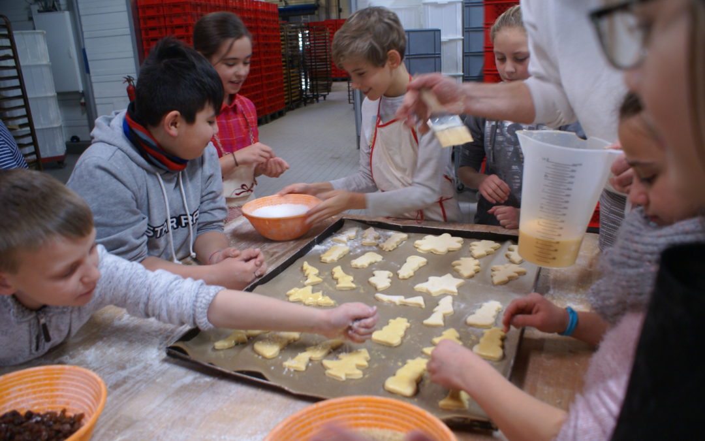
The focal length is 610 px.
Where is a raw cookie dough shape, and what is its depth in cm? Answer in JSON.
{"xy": [311, 355], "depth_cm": 103.6}
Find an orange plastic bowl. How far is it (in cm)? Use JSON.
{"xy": [360, 419], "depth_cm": 78.0}
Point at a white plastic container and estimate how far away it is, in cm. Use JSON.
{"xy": [559, 193], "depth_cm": 108.5}
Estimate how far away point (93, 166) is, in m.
1.248
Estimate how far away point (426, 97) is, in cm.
128.7
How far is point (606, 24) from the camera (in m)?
0.504
